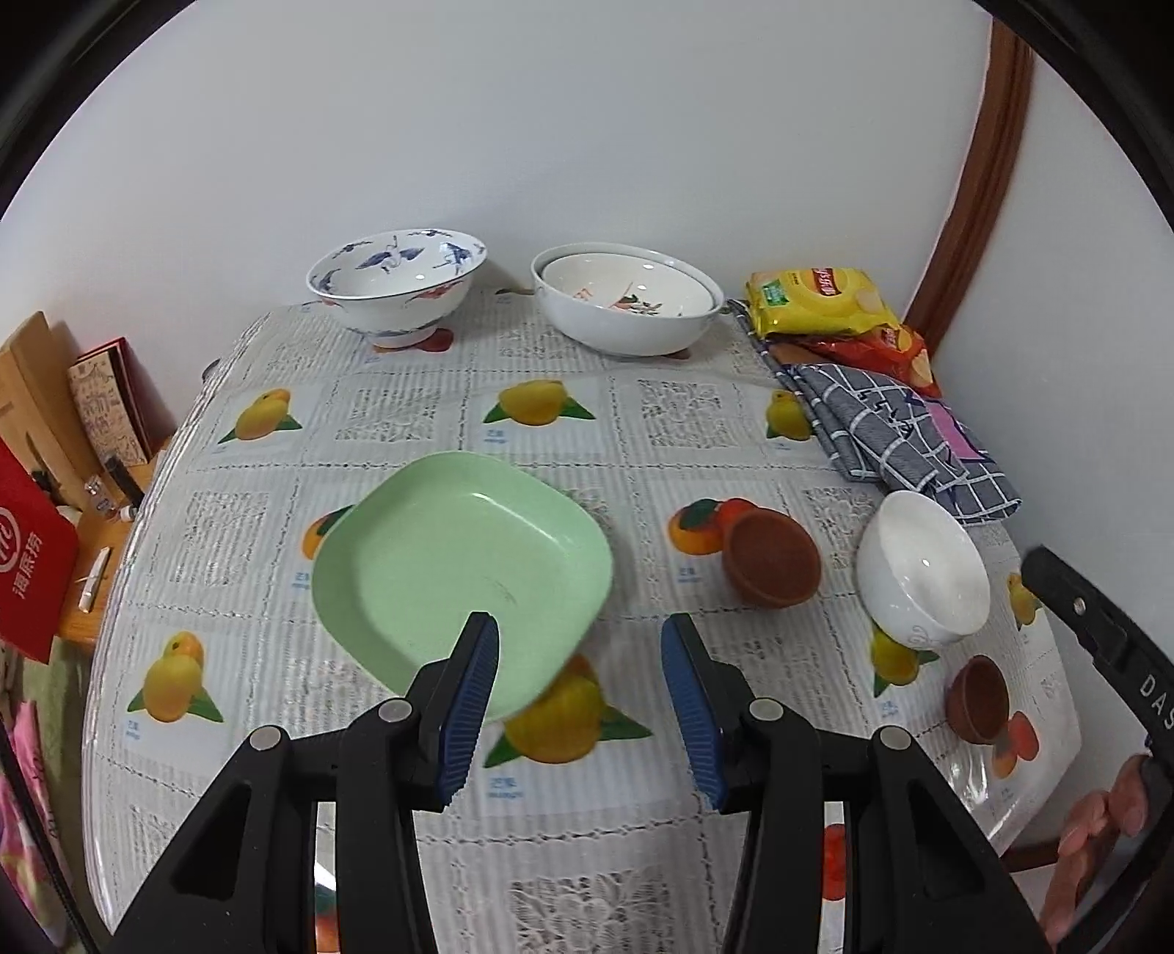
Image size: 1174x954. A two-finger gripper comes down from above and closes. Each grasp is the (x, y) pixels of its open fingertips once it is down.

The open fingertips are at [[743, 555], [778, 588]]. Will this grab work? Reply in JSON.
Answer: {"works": false, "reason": "too_narrow"}

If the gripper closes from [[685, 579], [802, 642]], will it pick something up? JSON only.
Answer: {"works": false, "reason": "slips"}

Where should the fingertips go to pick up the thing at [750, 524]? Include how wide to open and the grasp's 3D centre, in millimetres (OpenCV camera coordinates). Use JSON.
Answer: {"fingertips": [[711, 528], [808, 615]], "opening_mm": 90, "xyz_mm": [121, 41, 283]}

